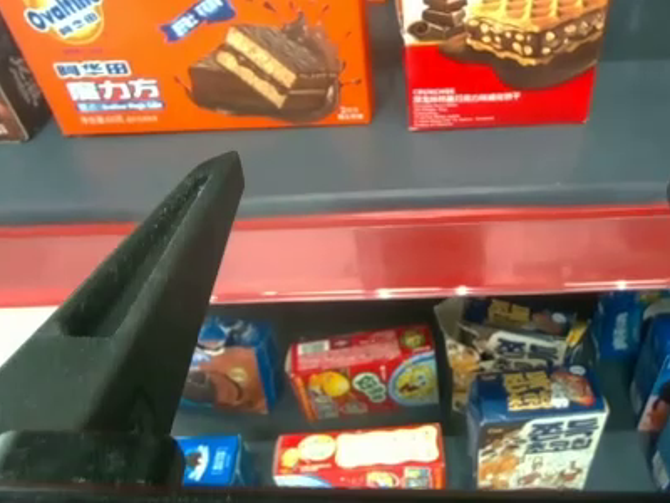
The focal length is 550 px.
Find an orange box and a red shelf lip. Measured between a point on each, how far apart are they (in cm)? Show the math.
Orange box: pixel (186, 24), depth ~ 26.4 cm
Red shelf lip: pixel (597, 248), depth ~ 25.4 cm
Difference across the image ~ 22.2 cm
Depth difference = 26.4 - 25.4 = 1.0 cm
Straight-line distance = sqrt(difference across the image**2 + depth difference**2) = sqrt(22.2**2 + 1.0**2) = 22.2 cm
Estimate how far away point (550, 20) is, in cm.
25.8
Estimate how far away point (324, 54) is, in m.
0.272
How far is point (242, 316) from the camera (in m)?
0.593
